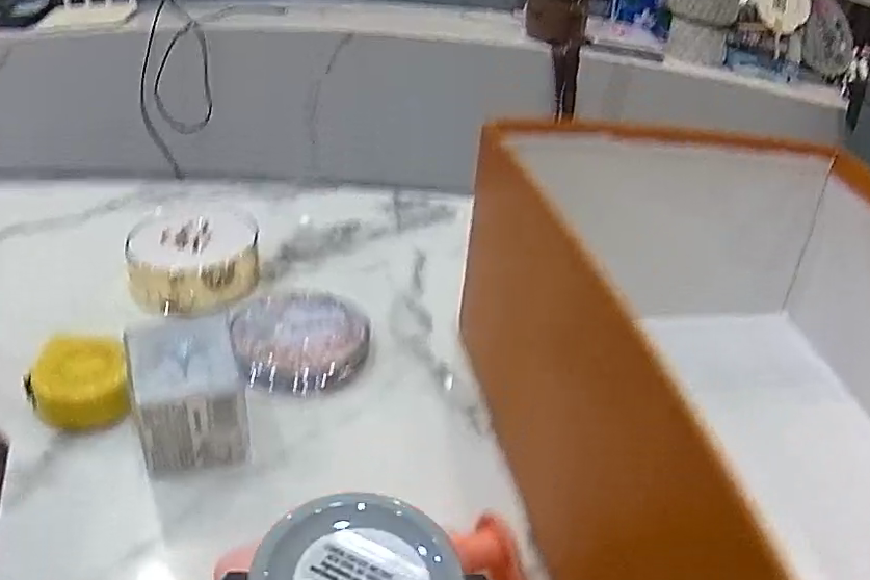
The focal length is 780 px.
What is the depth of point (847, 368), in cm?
37.3
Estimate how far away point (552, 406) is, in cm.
27.5
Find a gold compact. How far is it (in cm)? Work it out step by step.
Pixel: (191, 257)
Endpoints: (125, 260), (260, 260)
Apparent size = 260 − 125 = 135 px
Physical size ≈ 7.4 cm
Distance from the camera = focal length × physical size ÷ apparent size = 780 × 7.4 ÷ 135 = 42.8 cm
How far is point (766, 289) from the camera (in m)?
0.413
